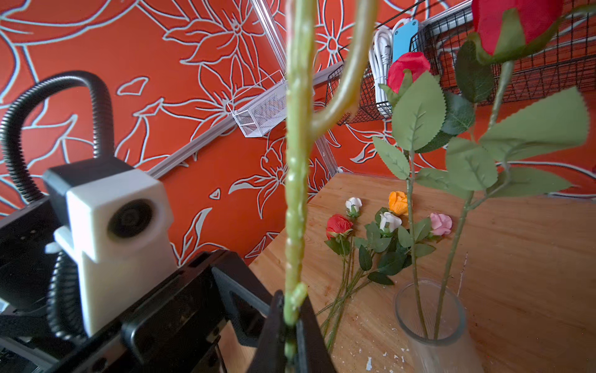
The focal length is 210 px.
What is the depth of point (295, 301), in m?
0.071
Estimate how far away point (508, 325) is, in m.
0.328
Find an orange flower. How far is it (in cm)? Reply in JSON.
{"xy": [398, 198], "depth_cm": 58.6}
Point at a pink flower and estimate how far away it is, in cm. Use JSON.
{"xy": [441, 223], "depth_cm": 47.1}
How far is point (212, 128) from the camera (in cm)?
68.9
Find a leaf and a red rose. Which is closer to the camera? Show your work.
Leaf: pixel (470, 165), depth ≈ 17.3 cm
Red rose: pixel (338, 224), depth ≈ 62.5 cm
Depths: 17.3 < 62.5
Closer to the camera: leaf
